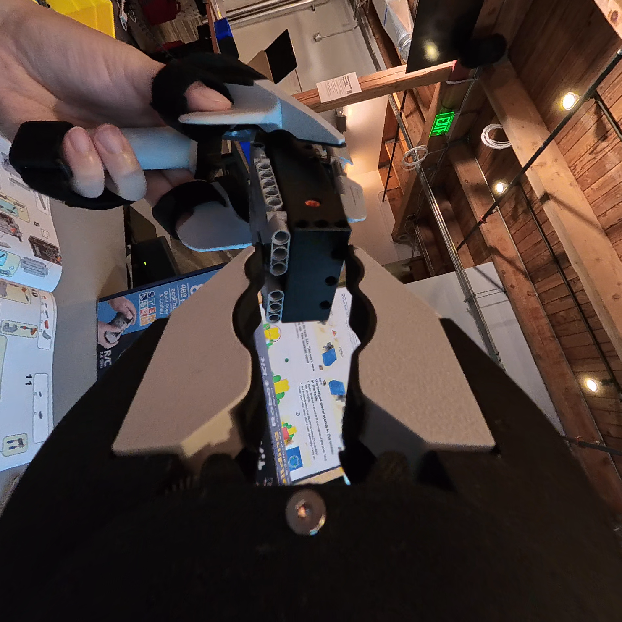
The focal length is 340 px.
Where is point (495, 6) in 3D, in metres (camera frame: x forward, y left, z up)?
(2.687, -1.616, 2.691)

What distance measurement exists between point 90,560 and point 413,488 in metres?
0.046

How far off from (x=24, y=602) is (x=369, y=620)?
0.149ft

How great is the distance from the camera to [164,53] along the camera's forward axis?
2574mm

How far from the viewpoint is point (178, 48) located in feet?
8.944

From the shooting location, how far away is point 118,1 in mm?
2386

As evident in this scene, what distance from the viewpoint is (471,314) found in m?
4.674

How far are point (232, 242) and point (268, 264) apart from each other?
0.267ft

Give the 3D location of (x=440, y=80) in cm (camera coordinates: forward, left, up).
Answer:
(340.3, -140.2, 251.4)

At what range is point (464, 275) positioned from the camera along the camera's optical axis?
14.463ft

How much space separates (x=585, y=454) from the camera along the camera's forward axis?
3747 millimetres

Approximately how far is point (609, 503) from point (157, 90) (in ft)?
16.658

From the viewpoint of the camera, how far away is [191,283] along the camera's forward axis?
1.568ft

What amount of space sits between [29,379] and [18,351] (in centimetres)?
3.2

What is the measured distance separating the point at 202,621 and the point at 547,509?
5.2 centimetres

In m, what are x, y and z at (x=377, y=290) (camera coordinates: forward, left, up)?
(0.105, -0.020, 0.008)

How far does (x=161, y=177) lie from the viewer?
0.701 feet

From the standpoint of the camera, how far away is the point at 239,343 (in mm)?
87
